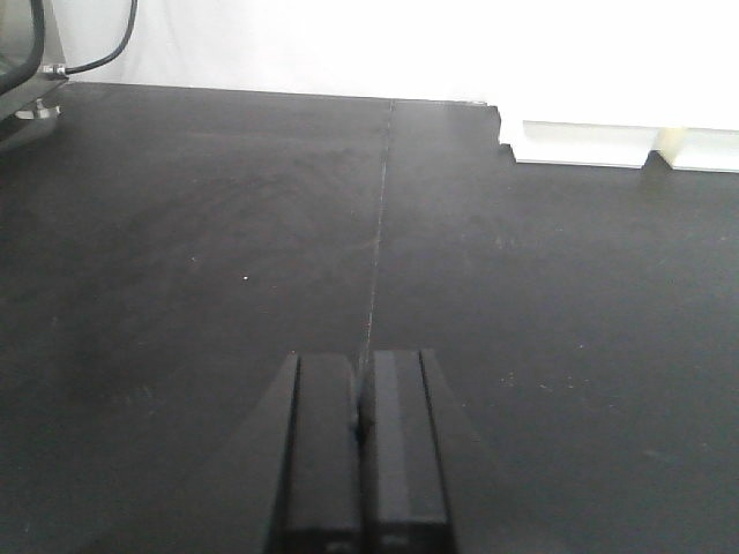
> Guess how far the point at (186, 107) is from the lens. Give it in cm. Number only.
71.9
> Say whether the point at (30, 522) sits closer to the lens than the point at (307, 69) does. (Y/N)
Y.
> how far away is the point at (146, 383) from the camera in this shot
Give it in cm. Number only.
32.3
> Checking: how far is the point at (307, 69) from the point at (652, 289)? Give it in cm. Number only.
53.9
